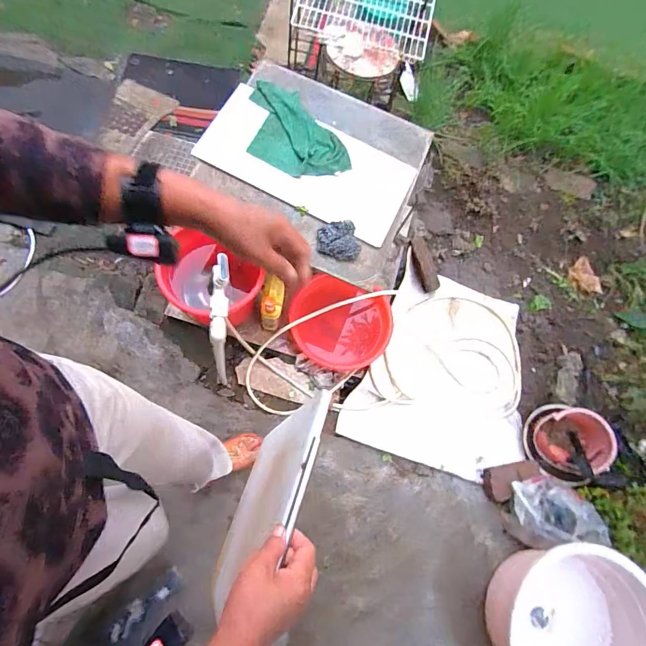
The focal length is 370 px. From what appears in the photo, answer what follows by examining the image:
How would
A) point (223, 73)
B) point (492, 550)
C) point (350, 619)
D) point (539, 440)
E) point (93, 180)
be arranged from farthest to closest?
point (223, 73) > point (539, 440) > point (492, 550) > point (350, 619) > point (93, 180)

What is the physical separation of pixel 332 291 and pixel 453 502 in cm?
84.6

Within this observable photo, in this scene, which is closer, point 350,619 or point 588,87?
point 350,619

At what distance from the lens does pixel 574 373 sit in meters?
1.520

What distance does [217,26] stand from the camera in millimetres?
1922

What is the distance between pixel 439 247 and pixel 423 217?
158mm

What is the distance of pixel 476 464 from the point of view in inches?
52.38

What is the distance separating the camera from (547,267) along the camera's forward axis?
1.785m

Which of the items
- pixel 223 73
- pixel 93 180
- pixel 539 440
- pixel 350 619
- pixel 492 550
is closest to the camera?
pixel 93 180

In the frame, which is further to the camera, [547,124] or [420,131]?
[547,124]

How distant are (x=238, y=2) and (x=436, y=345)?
6.208 ft

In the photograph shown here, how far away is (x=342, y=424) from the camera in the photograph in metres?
1.314

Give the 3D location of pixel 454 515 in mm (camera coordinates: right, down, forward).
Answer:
(440, 660, 1257)

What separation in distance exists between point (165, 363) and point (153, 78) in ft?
4.517

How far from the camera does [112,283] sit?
1385 millimetres

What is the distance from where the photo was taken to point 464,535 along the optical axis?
124.3cm

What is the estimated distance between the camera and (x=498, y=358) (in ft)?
5.172

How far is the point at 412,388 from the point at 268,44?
1.889m

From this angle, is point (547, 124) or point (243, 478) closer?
point (243, 478)

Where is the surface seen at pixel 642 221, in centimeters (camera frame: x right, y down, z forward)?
(142.5, -44.8, 179.3)

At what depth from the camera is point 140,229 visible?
379 mm

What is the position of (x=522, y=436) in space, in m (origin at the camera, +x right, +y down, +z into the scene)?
(0.736, 0.430, 1.412)

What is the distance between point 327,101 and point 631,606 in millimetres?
1707
